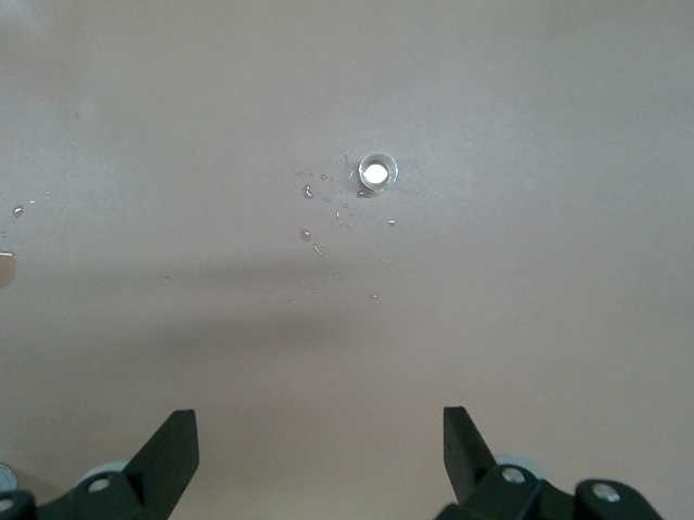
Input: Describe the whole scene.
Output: A smooth, plain greyish-beige surface fills most of the view, with scattered drops of clear liquid on it. A small round clear object with a bright white centre sits above the middle. Two black gripper fingers reach in from the bottom, and part of another round object shows at the lower left edge.
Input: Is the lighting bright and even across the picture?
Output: No, the lighting is soft and rather dim, with faint shadows and a paler patch near the bottom.
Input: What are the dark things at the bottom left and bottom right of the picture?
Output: Black gripper fingers
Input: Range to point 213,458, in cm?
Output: ~66.9 cm
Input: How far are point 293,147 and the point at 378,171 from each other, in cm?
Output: ~12.8 cm
